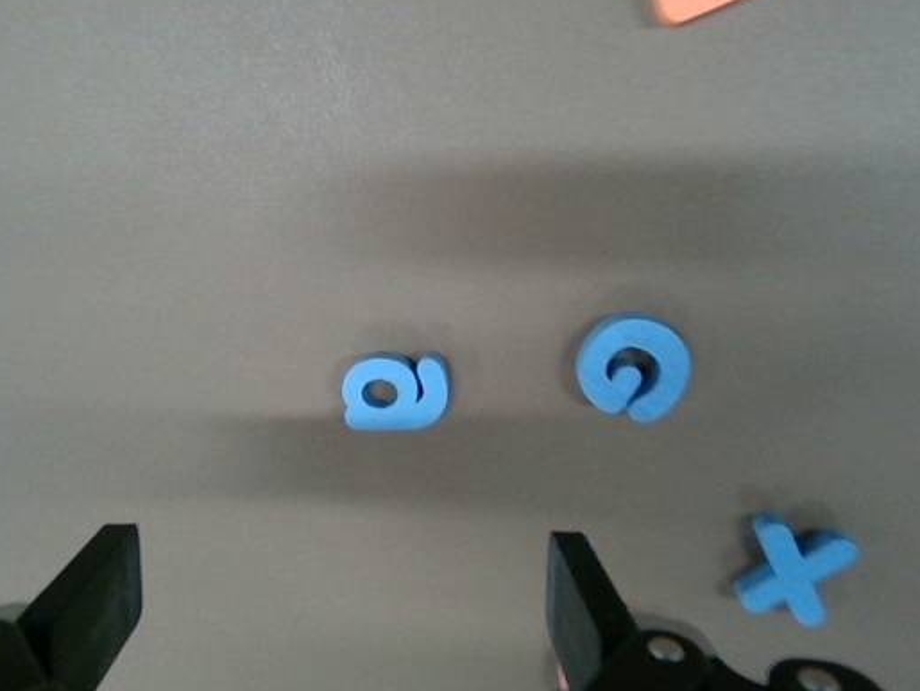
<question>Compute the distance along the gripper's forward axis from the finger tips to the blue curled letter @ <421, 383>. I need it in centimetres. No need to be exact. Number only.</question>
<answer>6</answer>
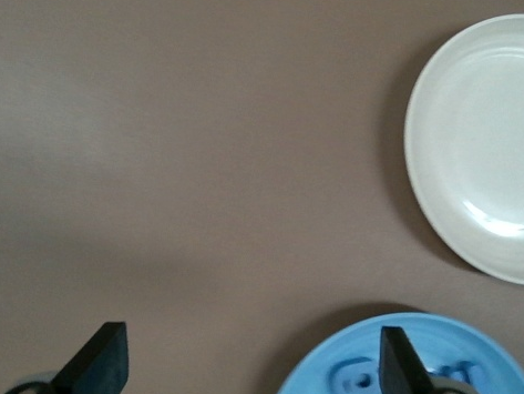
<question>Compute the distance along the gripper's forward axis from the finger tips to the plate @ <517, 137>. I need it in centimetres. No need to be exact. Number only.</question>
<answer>17</answer>
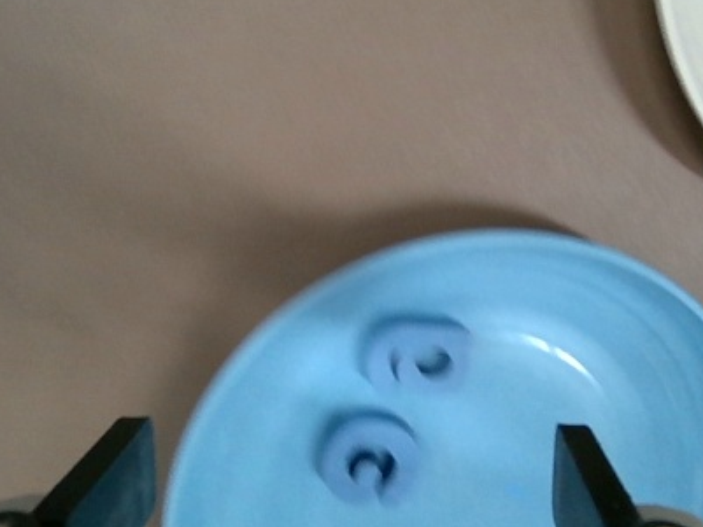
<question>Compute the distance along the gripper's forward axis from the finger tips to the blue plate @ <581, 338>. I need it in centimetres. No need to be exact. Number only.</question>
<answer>6</answer>
